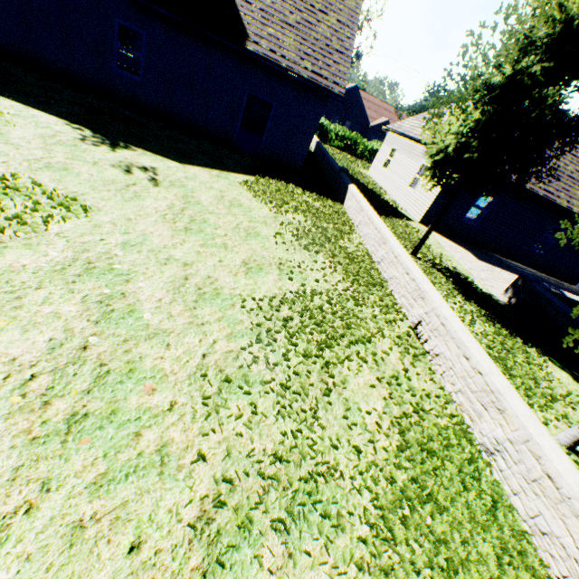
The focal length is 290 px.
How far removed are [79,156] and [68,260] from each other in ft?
13.0

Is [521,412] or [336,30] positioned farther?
[336,30]

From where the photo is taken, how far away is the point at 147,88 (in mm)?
11453

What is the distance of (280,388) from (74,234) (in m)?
3.81

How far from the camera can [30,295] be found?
3270 mm

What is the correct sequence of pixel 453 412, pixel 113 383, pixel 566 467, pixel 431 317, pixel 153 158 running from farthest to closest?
pixel 153 158 → pixel 431 317 → pixel 453 412 → pixel 566 467 → pixel 113 383

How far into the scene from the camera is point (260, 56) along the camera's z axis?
10.9 meters

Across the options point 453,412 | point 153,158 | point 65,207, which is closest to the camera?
point 453,412

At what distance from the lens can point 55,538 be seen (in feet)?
6.31

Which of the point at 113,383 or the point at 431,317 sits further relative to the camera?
the point at 431,317

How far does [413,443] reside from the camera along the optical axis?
360 cm

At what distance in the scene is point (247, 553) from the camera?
2.23m

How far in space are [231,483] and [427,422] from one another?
286 centimetres

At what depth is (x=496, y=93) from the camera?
23.4ft

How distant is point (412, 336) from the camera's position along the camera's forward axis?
566cm

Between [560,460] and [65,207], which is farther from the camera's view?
[65,207]

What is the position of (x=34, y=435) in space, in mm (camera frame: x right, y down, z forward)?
(-2027, 1163, 2305)

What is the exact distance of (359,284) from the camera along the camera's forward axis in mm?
6594

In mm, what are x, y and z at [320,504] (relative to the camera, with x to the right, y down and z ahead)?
(291, 2006, 2703)

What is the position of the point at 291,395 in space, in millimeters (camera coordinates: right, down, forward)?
(28, 1301, 3543)

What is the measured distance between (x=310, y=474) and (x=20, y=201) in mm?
5657

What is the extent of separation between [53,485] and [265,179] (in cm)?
1000

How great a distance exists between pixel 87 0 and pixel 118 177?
8.91 metres
